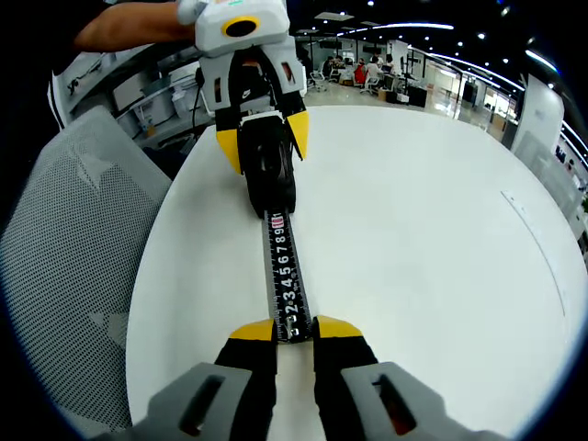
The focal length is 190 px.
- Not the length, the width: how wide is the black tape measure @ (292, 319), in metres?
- around 0.022 metres
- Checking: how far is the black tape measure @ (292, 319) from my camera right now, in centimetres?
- around 11.1 centimetres
